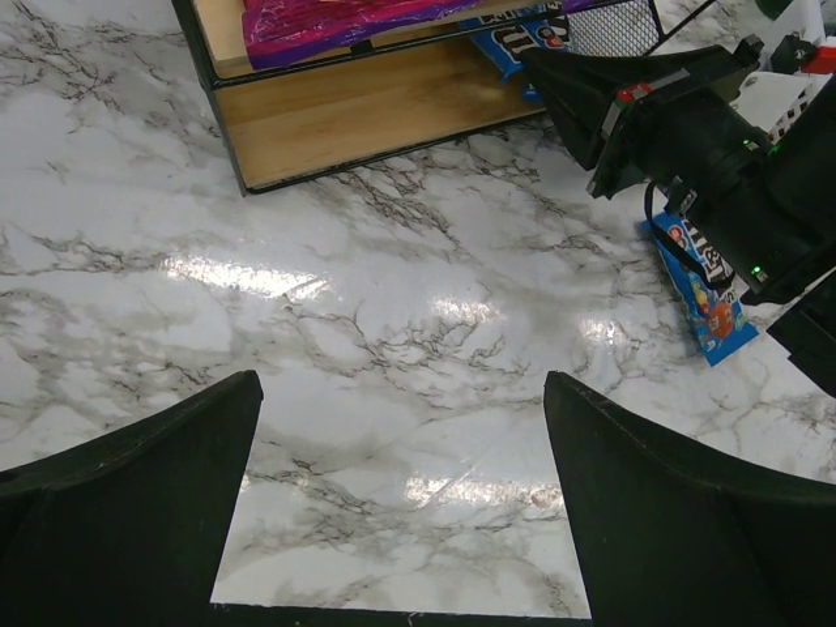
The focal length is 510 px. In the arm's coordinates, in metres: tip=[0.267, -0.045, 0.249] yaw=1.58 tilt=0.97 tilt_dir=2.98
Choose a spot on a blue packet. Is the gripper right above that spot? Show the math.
Blue packet: pixel (719, 320)
Where the gripper would land: (334, 368)
Error right in the picture ≈ 0.324 m
Error up in the picture ≈ 0.040 m
Picture right, in the arm's axes = (cos(yaw), sin(yaw)) = (cos(1.58), sin(1.58)) = (-0.009, 1.000)
Picture up, in the arm's axes = (-sin(yaw), cos(yaw)) = (-1.000, -0.009)
Move = error right × picture right + error up × picture up = 0.324 × (-0.009, 1.000) + 0.040 × (-1.000, -0.009) = (-0.043, 0.324) m
Goal = tip + move = (0.267, -0.045) + (-0.043, 0.324) = (0.224, 0.279) m
Distance to move = √((-0.043)² + 0.324²) = 0.327 m
Lined up (within 0.02 m)? 0.327 ≥ 0.02, so no
